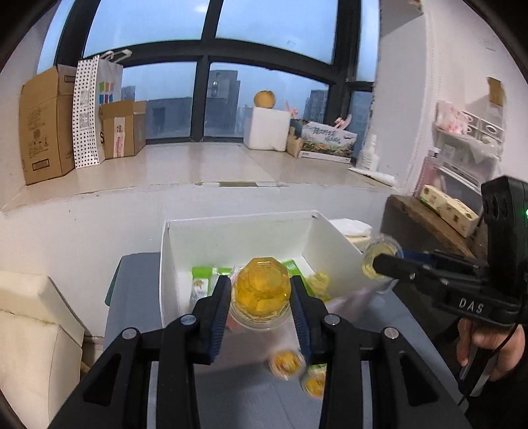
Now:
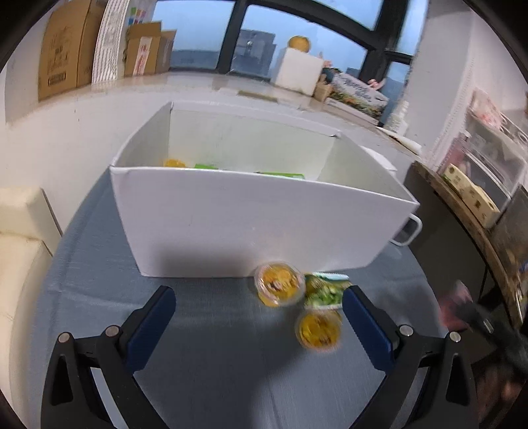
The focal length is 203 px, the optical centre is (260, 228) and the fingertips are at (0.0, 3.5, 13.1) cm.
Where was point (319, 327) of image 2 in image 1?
[318, 385]
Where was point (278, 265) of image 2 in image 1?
[284, 352]
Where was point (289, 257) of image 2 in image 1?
[290, 345]
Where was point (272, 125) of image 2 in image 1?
[257, 225]
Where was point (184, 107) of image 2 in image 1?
[179, 225]
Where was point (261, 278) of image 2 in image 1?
[274, 364]
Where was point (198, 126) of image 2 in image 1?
[195, 239]
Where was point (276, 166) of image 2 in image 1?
[266, 253]
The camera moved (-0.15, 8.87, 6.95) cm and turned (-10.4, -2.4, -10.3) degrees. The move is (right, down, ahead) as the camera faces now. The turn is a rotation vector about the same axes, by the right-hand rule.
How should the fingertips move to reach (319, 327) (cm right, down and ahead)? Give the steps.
In image 1: (318, 385)
Lens distortion: too large to triangulate
Depth by eye ≈ 15.7 cm
Right of the camera ≈ 5.1 cm
Down from the camera ≈ 8.6 cm
From the fingertips = (right, down, depth) - fingertips = (5.1, 8.6, 15.7) - (0.0, 3.5, 13.1) = (5.1, 5.1, 2.6) cm
Between the fingers? no
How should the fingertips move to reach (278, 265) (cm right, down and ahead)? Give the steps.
In image 1: (284, 352)
Lens distortion: too large to triangulate
Depth by eye ≈ 18.9 cm
Right of the camera = (x - centre x) * depth / focal length = (278 - 260) * 18.9 / 203 = 1.7 cm
Down from the camera = (y - centre y) * depth / focal length = (265 - 228) * 18.9 / 203 = 3.4 cm
From the fingertips = (right, down, depth) - fingertips = (1.7, 3.4, 18.9) - (0.0, 3.5, 13.1) = (1.7, -0.1, 5.8) cm
Between the fingers? no
